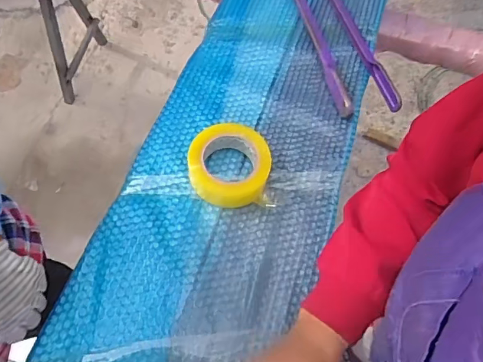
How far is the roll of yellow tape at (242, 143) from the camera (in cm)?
66.3
